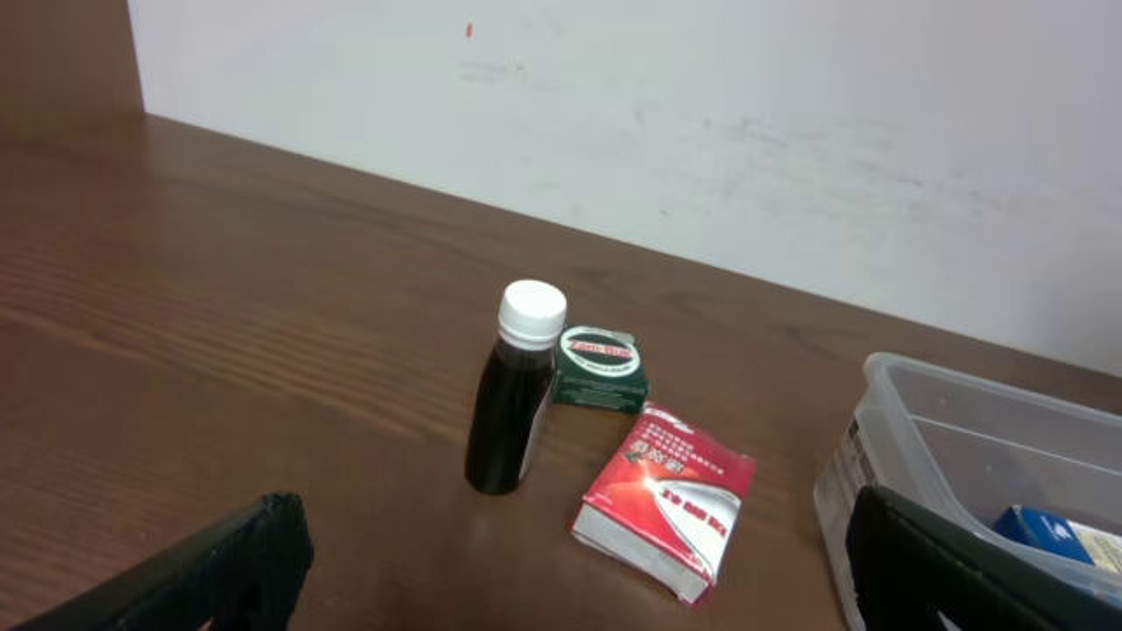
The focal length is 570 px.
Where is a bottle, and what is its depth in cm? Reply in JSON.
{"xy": [516, 382], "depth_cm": 26.4}
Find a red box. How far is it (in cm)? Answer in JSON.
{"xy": [660, 509], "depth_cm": 27.3}
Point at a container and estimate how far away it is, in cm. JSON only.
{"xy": [975, 446], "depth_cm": 32.6}
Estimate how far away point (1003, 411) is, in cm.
31.7
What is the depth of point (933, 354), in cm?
56.6
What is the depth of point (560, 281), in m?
0.518
